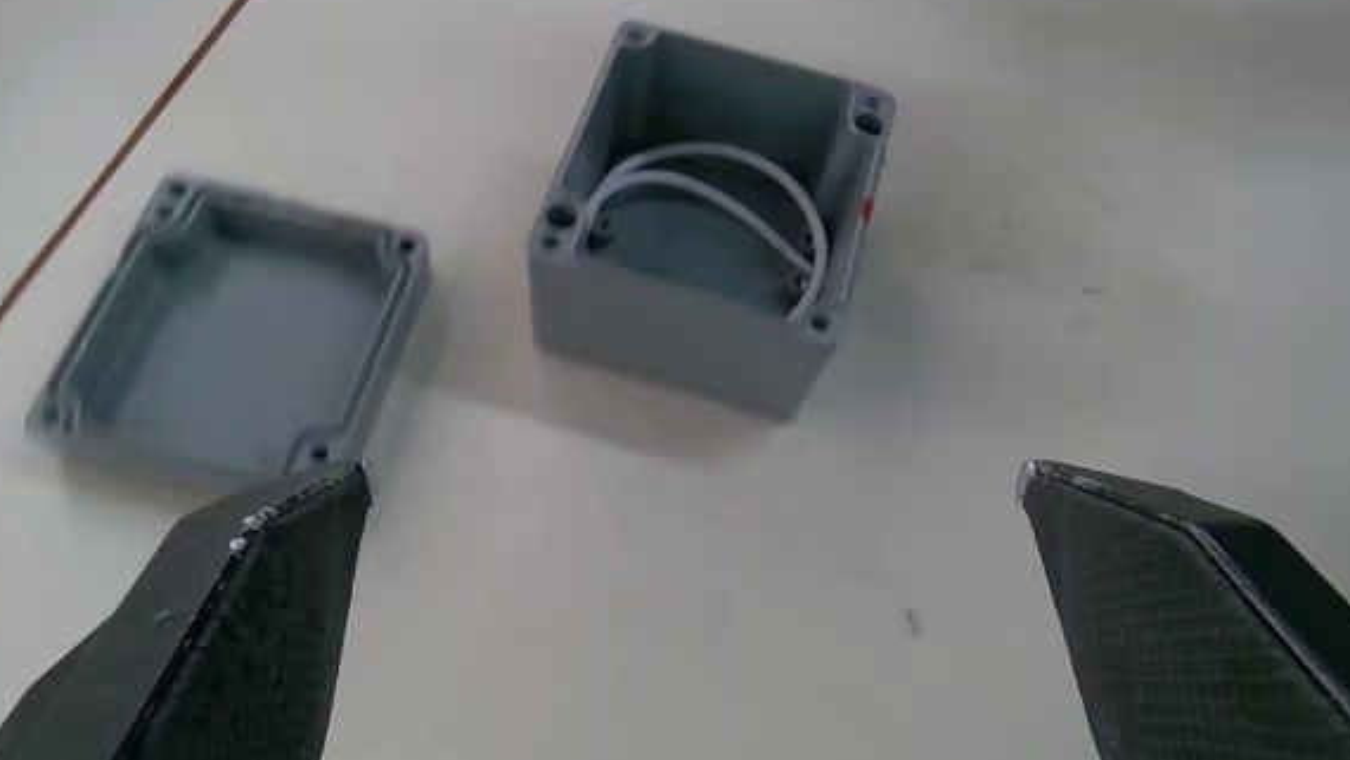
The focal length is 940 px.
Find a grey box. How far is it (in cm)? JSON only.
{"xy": [669, 294], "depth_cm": 20.0}
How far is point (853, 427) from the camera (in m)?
0.23
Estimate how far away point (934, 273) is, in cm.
25.6
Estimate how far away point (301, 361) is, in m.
0.23
